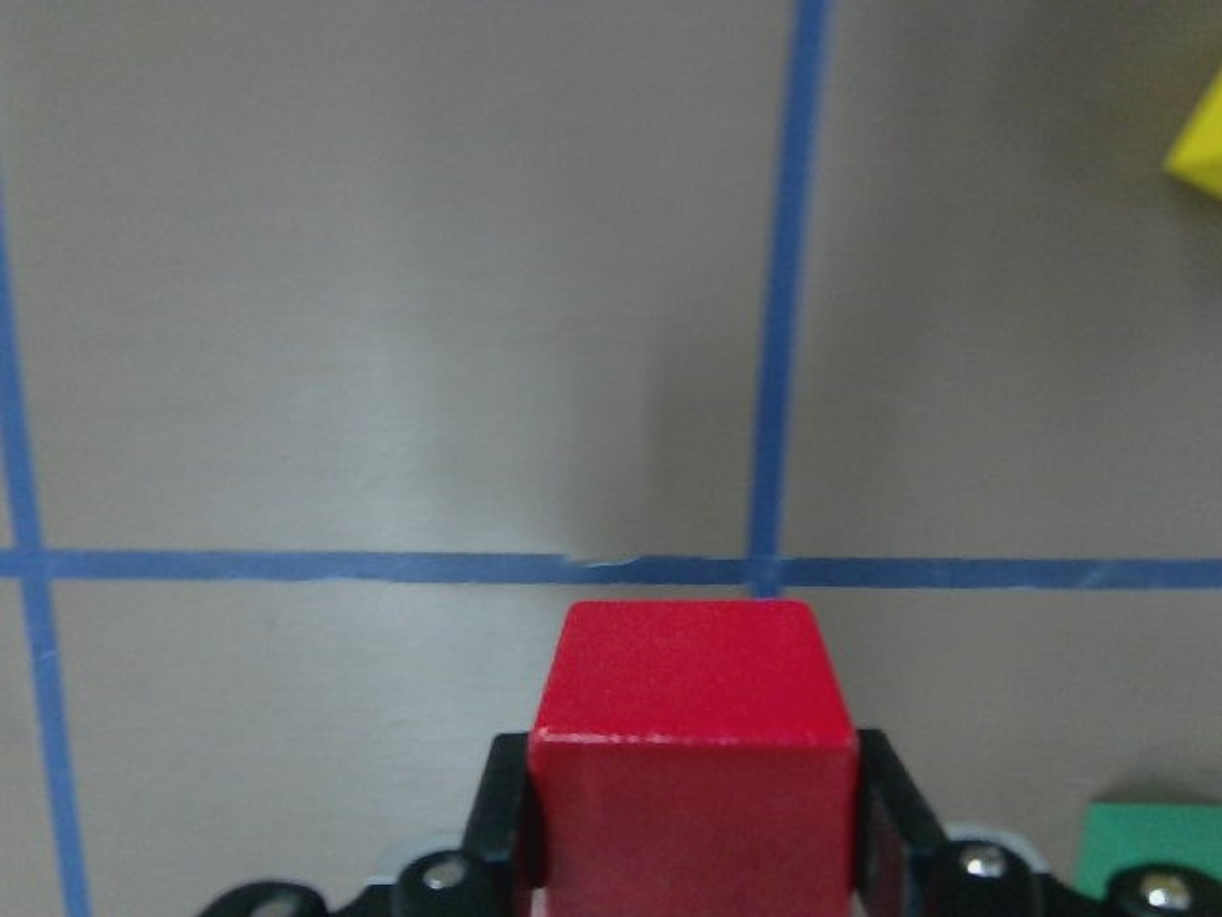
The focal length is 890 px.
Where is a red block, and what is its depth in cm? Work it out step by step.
Location: (694, 740)
Endpoints: (529, 759), (856, 759)
Size in pixels = 856 - 529 = 327 px
Physical size ≈ 4.9 cm
Depth = focal length × physical size / size in pixels = 890 × 4.9 / 327 = 13.3 cm
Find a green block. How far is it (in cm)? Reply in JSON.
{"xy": [1127, 835], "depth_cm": 27.8}
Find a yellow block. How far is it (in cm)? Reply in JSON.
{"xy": [1194, 161], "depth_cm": 23.5}
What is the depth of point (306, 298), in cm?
26.9
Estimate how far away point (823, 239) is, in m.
0.26
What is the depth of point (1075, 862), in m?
0.30
